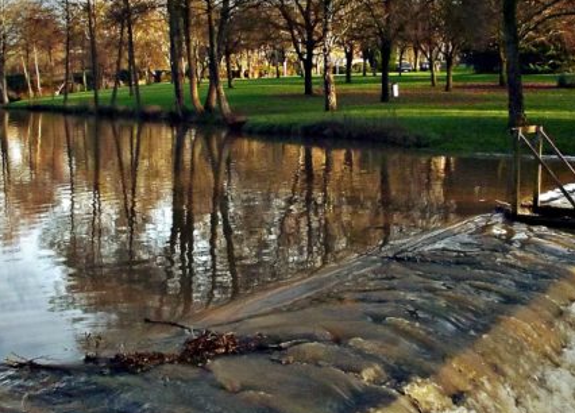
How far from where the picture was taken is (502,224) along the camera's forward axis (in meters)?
11.1

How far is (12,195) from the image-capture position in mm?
16674

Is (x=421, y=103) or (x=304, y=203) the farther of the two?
(x=421, y=103)

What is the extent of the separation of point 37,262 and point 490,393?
6827 mm

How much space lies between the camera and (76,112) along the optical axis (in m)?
52.6

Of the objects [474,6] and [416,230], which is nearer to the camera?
[416,230]

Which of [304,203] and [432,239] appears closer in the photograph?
[432,239]

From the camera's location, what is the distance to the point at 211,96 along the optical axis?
1496 inches

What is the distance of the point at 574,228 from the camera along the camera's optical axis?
10.8 m

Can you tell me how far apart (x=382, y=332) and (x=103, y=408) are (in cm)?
245

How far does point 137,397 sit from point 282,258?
5.42m

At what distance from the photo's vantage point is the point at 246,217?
13386mm

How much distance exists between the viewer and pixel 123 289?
8.80 m

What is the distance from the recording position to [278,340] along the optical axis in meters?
5.99

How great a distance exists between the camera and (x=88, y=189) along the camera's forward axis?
17291mm

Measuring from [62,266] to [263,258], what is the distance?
109 inches

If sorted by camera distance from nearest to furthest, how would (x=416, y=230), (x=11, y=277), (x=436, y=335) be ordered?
1. (x=436, y=335)
2. (x=11, y=277)
3. (x=416, y=230)

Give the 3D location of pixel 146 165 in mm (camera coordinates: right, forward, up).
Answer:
(-4298, 21964, 1263)

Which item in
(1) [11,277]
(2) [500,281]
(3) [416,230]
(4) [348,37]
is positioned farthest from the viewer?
(4) [348,37]

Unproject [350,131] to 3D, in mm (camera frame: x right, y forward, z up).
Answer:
(2400, 27495, 2875)

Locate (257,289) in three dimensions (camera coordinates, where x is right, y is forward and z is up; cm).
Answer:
(-36, 867, -98)

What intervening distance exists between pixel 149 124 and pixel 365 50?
1309 inches

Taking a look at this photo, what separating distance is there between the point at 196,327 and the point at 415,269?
282 centimetres
